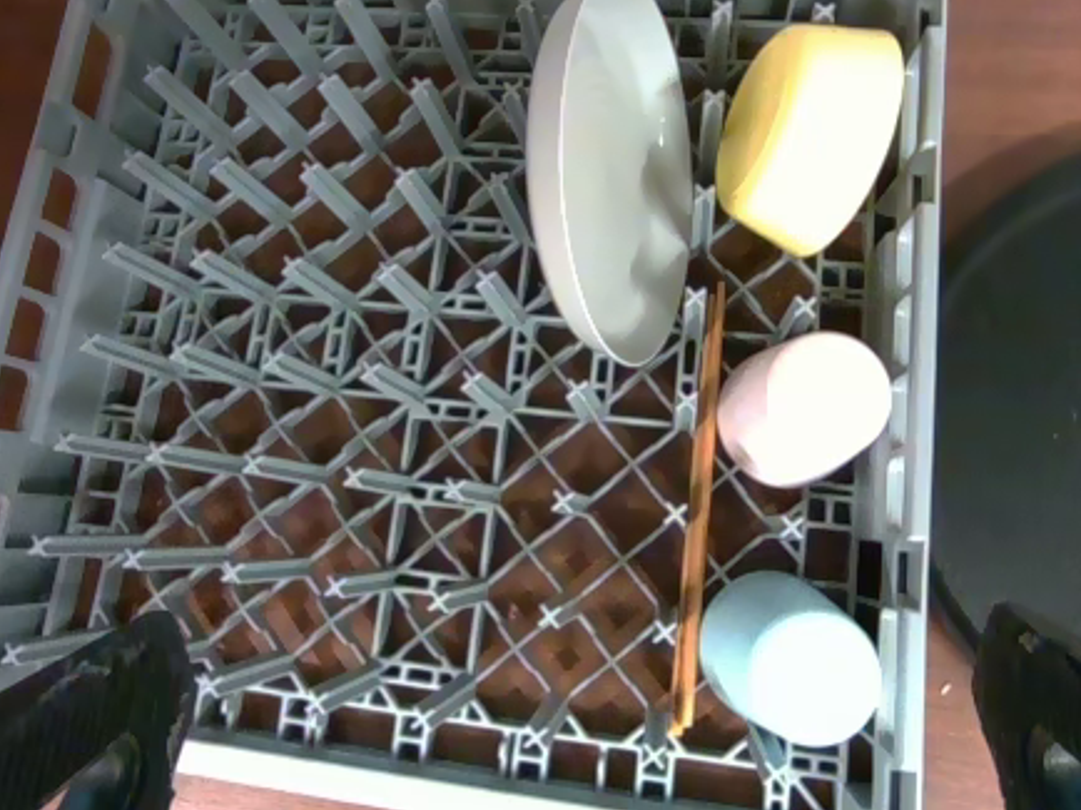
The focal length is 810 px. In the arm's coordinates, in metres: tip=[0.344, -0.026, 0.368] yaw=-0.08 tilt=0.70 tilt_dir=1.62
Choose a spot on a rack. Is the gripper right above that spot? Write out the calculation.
Rack: pixel (292, 417)
Going straight down, the gripper lands at: (656, 578)
Gap right in the picture ≈ -0.217 m
Gap up in the picture ≈ 0.091 m
Picture right, in the arm's axes = (cos(yaw), sin(yaw)) = (cos(-0.08), sin(-0.08)) = (0.997, -0.080)
Picture up, in the arm's axes = (-sin(yaw), cos(yaw)) = (0.080, 0.997)
Move = gap right × picture right + gap up × picture up = -0.217 × (0.997, -0.080) + 0.091 × (0.080, 0.997) = (-0.209, 0.108) m
New position = tip + move = (0.344, -0.026) + (-0.209, 0.108) = (0.135, 0.082) m
Distance to move = √((-0.209)² + 0.108²) = 0.235 m
Lined up (within 0.02 m)? 0.235 ≥ 0.02, so no
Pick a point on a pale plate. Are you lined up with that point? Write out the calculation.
Pale plate: pixel (613, 165)
Going straight down, the gripper lands at: (656, 578)
Gap right in the picture ≈ -0.018 m
Gap up in the picture ≈ 0.212 m
Picture right, in the arm's axes = (cos(yaw), sin(yaw)) = (cos(-0.08), sin(-0.08)) = (0.997, -0.080)
Picture up, in the arm's axes = (-sin(yaw), cos(yaw)) = (0.080, 0.997)
Move = gap right × picture right + gap up × picture up = -0.018 × (0.997, -0.080) + 0.212 × (0.080, 0.997) = (-0.001, 0.213) m
New position = tip + move = (0.344, -0.026) + (-0.001, 0.213) = (0.343, 0.187) m
Distance to move = √((-0.001)² + 0.213²) = 0.213 m
Lined up (within 0.02 m)? 0.213 ≥ 0.02, so no
